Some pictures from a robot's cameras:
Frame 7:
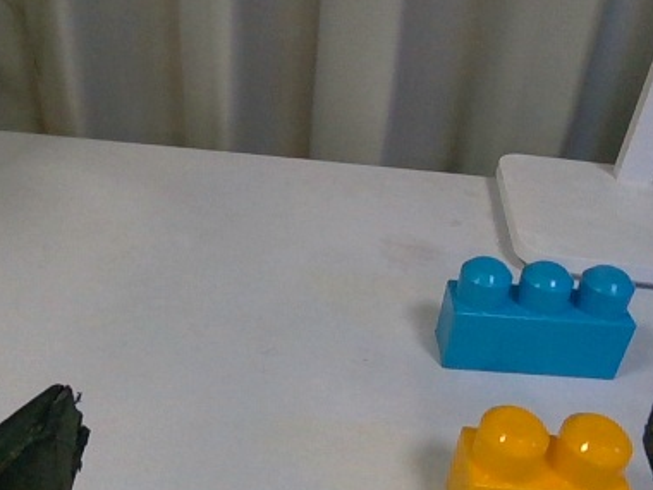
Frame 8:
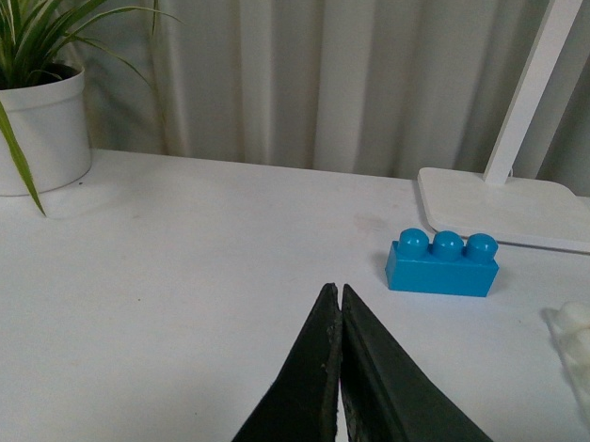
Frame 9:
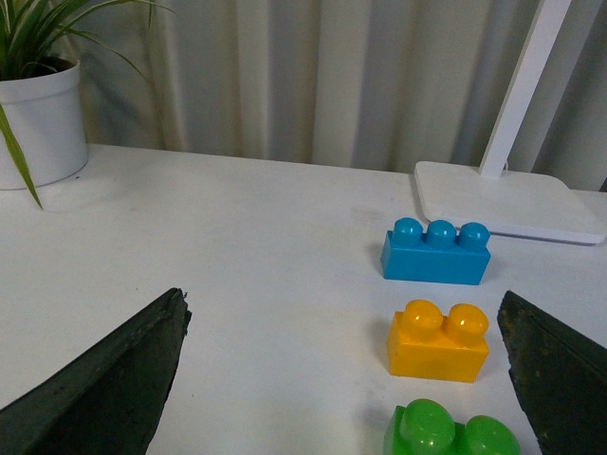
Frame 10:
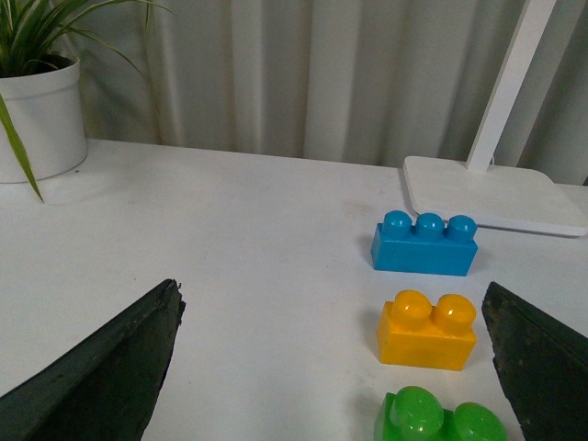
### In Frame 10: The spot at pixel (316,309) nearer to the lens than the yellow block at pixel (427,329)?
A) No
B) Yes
A

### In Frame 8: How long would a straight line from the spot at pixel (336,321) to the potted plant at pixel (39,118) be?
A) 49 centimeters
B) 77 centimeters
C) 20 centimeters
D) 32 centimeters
A

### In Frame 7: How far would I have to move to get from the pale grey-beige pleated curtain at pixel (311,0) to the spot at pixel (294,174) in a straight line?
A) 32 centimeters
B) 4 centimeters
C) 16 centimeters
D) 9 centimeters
C

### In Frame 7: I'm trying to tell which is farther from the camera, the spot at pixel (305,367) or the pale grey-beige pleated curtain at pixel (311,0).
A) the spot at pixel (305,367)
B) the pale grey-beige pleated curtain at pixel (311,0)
B

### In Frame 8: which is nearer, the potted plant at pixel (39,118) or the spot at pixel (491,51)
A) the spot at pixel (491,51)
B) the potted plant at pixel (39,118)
B

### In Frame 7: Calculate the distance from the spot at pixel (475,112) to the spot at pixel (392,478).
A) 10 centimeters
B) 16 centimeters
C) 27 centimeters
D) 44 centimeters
D

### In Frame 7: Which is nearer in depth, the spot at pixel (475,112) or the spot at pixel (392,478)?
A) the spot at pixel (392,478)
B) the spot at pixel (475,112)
A

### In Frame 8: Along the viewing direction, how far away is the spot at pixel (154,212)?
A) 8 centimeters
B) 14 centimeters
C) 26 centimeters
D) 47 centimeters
D

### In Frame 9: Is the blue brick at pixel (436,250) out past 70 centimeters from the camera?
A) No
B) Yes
A

